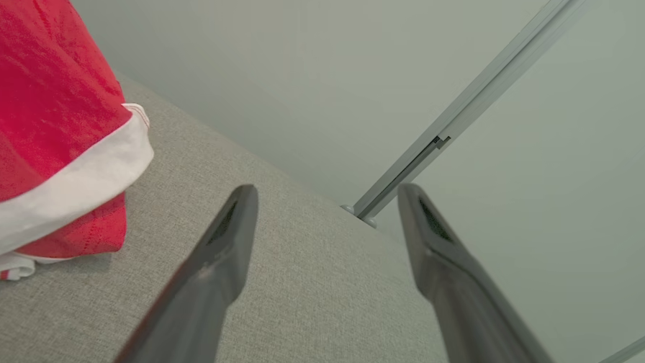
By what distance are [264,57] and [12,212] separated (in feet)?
1.77

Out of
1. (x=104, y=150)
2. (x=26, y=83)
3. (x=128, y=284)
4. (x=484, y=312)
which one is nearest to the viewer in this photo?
(x=484, y=312)

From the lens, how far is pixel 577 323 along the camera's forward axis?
1061 mm

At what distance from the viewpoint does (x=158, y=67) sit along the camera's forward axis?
649 mm

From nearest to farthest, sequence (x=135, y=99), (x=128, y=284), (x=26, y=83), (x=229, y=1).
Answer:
(x=26, y=83), (x=128, y=284), (x=135, y=99), (x=229, y=1)

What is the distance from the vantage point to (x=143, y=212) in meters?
0.27

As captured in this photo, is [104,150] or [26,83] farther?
[104,150]

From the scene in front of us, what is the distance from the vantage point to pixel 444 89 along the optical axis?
678 millimetres

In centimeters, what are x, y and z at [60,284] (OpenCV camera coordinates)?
(-14.1, 5.5, 20.0)

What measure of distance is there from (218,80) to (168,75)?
0.09 meters

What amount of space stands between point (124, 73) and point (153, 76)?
0.169 feet

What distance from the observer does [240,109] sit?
2.282 feet

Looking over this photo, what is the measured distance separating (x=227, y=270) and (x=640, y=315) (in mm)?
1421

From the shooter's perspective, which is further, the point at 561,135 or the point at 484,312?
the point at 561,135

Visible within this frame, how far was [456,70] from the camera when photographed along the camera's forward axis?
657 mm

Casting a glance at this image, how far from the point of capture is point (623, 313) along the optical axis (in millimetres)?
1039

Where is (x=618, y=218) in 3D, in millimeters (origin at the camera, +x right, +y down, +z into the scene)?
(727, 94, 851)

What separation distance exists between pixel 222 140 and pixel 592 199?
2.823 ft

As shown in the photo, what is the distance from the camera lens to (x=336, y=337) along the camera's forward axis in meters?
0.30

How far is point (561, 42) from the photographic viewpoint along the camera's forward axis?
63.2cm

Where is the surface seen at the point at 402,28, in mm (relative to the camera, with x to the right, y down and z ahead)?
(144, -271, 614)

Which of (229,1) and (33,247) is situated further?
(229,1)

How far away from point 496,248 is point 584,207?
22.7 centimetres
